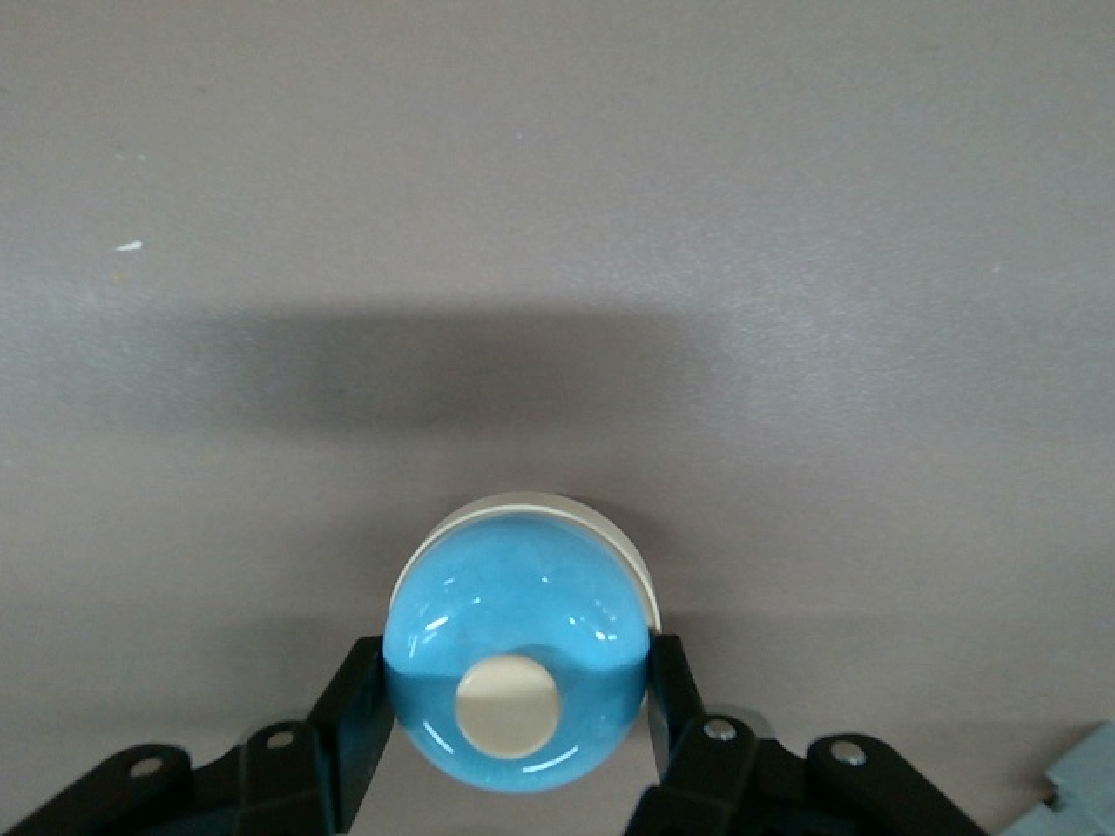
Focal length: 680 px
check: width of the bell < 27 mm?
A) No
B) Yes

A)

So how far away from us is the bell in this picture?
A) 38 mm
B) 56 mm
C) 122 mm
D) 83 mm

C)

